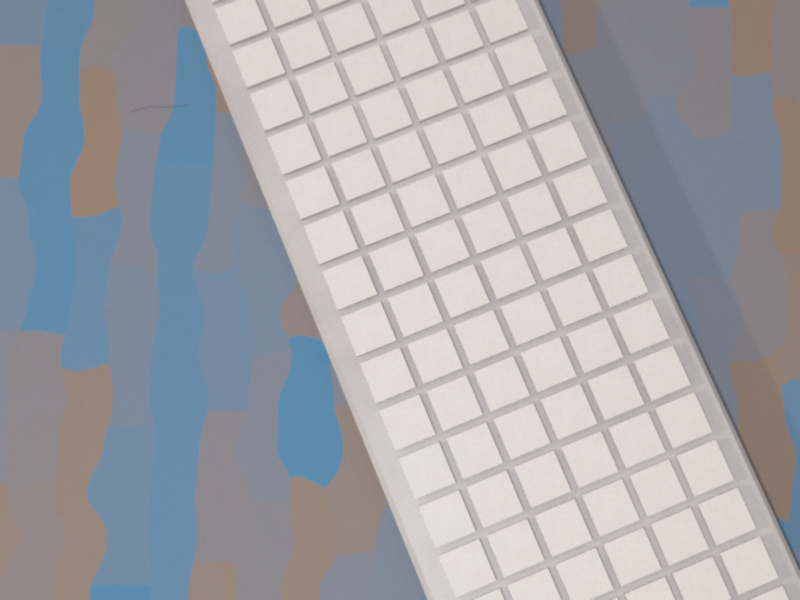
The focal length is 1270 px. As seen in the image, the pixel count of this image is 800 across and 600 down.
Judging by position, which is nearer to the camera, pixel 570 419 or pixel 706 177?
pixel 570 419

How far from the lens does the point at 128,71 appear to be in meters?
0.512

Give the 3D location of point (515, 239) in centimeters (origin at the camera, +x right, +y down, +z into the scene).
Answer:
(4.4, -2.3, 48.4)

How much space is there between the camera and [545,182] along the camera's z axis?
0.490 m

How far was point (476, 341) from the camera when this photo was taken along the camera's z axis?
0.475 meters

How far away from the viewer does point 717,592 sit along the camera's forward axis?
459 mm

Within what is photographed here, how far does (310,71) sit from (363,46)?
0.024 meters

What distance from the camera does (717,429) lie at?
1.550 ft

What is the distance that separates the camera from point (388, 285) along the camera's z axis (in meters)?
0.479

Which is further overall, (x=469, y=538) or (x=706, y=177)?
(x=706, y=177)

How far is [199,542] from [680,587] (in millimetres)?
178

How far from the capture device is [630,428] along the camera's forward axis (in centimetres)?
46.9

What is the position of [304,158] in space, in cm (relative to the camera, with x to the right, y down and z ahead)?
(-3.7, -5.4, 48.8)

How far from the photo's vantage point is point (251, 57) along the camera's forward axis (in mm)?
495

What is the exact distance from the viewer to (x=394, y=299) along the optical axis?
478 millimetres

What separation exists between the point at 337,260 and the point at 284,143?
0.164ft

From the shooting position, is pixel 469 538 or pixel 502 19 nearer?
pixel 469 538

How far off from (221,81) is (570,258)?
15.3 cm

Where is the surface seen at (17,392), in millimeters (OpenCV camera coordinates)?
(-147, 36, 488)

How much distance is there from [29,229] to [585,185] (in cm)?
21.8

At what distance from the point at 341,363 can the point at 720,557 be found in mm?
156
